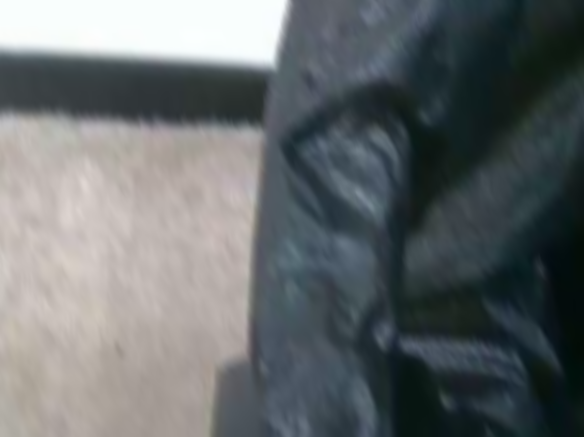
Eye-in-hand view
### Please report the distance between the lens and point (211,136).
~0.627 m

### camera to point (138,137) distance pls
~0.610 m

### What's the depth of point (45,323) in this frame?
~0.500 m

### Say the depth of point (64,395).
~0.475 m

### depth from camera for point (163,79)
~0.597 m

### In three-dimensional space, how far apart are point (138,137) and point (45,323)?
~0.173 m

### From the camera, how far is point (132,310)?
~0.521 m

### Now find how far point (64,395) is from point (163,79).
~0.242 m

